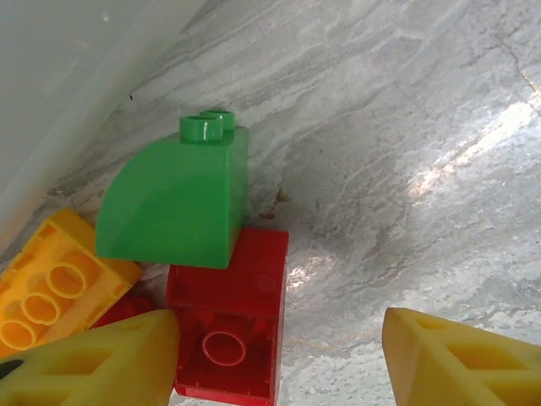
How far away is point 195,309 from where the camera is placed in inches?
3.53

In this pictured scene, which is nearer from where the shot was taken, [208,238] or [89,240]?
[208,238]

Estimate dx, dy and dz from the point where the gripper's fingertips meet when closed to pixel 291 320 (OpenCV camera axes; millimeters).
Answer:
(5, 7, 26)

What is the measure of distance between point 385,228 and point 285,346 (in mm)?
58

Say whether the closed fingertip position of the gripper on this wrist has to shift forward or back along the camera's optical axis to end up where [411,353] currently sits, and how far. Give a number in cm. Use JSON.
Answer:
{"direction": "back", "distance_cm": 1.9}

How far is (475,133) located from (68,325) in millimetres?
141

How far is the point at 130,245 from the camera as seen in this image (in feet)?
0.248

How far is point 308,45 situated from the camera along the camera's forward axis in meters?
0.088

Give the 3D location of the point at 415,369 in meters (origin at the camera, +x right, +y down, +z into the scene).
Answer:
(0.031, 0.037, 0.072)

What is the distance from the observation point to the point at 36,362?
0.063 meters

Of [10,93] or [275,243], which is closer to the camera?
[10,93]

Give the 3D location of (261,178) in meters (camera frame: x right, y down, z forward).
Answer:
(-0.004, -0.008, 0.101)

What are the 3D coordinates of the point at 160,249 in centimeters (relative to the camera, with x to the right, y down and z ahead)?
(-2.6, 1.0, 7.6)

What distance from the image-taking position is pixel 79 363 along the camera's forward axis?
0.071 meters

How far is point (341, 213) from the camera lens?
10.3cm

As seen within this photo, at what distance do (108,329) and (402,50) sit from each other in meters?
0.101

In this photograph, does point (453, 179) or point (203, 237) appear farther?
point (453, 179)

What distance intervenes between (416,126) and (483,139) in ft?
0.064

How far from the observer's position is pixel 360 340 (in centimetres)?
12.0

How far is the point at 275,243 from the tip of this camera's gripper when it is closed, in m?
0.024

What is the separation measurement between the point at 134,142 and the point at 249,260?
5.0 cm

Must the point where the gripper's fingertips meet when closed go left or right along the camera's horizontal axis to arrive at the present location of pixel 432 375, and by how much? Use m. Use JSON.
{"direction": "right", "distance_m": 0.030}

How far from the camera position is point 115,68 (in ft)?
0.210

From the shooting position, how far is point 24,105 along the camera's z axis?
6.2cm

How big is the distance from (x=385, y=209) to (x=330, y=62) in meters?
0.046
